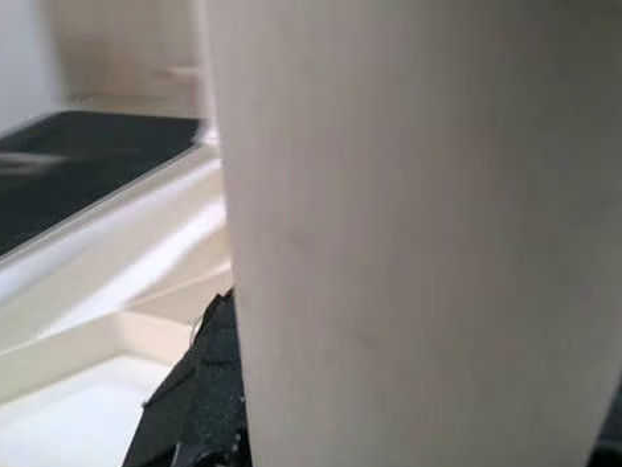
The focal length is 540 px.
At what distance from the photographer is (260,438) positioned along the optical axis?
0.187ft

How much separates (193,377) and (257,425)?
0.016 meters

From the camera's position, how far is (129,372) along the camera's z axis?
1.009 feet

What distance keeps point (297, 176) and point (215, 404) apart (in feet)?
0.107

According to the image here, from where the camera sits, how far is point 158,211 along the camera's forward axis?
0.445m

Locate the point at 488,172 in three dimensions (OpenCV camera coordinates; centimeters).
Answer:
(1.4, -0.5, 4.1)

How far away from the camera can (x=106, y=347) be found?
32.1 centimetres

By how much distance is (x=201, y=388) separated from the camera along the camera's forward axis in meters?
0.067

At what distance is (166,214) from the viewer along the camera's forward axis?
0.443 meters

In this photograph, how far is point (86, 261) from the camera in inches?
15.71

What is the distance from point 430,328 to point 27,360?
32.2 centimetres

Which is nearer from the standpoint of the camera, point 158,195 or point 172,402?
point 172,402

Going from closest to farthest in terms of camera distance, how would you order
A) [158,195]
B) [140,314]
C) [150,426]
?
[150,426], [140,314], [158,195]

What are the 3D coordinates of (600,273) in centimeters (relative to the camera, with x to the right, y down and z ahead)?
(2.6, 0.4, 4.7)

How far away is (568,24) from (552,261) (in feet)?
0.063

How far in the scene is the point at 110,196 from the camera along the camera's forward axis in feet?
1.603

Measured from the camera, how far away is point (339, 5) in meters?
0.039

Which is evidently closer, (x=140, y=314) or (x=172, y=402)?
(x=172, y=402)

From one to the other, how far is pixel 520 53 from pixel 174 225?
0.418 m

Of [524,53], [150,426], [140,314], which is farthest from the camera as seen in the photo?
[140,314]

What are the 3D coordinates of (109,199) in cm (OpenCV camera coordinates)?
(-18.0, -3.1, 47.9)
